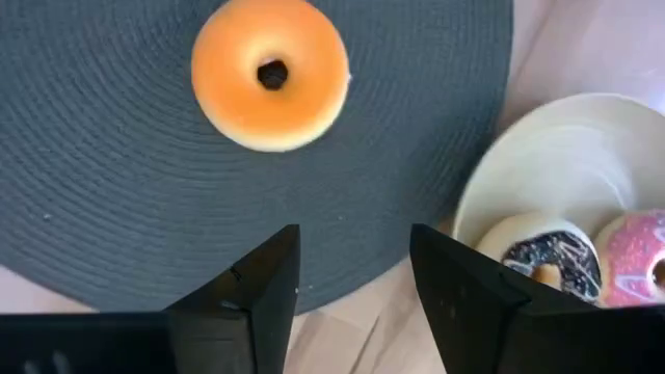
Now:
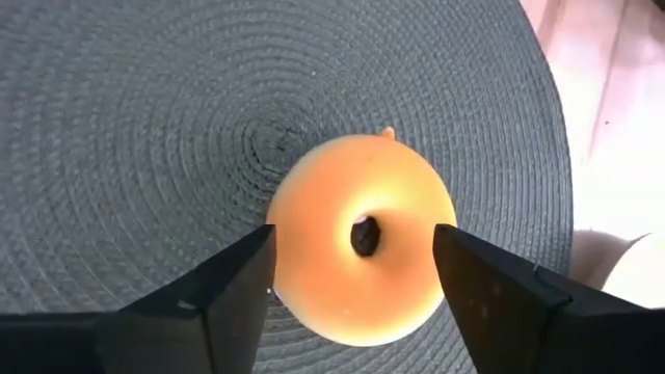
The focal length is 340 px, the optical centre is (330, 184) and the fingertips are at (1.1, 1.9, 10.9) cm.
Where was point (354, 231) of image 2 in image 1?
[263, 70]
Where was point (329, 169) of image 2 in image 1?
[231, 20]
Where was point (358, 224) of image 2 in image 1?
[266, 65]
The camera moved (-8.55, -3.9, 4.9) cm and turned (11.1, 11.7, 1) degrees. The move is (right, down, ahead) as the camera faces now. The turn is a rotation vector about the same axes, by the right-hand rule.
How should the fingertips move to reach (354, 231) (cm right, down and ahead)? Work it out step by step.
Match in image 1: (263, 70)
Lens distortion: small
Without the rotation = (263, 70) rotated by (-11.1, -11.7, -1) degrees = (190, 137)
Shift in x = 190 - 354 = -164 px
Pixels from centre = 190 - 330 = -140 px
Depth = (focal length * move right - pixels from centre * move ahead) / shift = (340 * (-8.55) - (-140) * 4.9) / (-164) = (-2907 - (-686)) / (-164) = -2221 / (-164) = 13.5 cm
Right of the camera = (x - centre x) * depth / focal length = (354 - 330) * 13.5 / 340 = 1.0 cm
Down from the camera = (y - centre y) * depth / focal length = (231 - 184) * 13.5 / 340 = 1.9 cm
Offset = (right, down, depth) - fingertips = (1.0, 1.9, 13.5) - (1.1, 1.9, 10.9) = (-0.1, 0.0, 2.6) cm
Between the fingers? no
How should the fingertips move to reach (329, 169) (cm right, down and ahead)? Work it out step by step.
Match in image 1: (231, 20)
Lens distortion: small
Without the rotation = (231, 20) rotated by (-11.1, -11.7, -1) degrees = (158, 88)
Shift in x = 158 - 329 = -171 px
Pixels from centre = 158 - 330 = -172 px
Depth = (focal length * move right - pixels from centre * move ahead) / shift = (340 * (-8.55) - (-172) * 4.9) / (-171) = (-2907 - (-842.8)) / (-171) = -2064.2 / (-171) = 12.1 cm
Right of the camera = (x - centre x) * depth / focal length = (329 - 330) * 12.1 / 340 = 0.0 cm
Down from the camera = (y - centre y) * depth / focal length = (169 - 184) * 12.1 / 340 = -0.5 cm
Offset = (right, down, depth) - fingertips = (0.0, -0.5, 12.1) - (1.1, 1.9, 10.9) = (-1.1, -2.4, 1.2) cm
Between the fingers? no
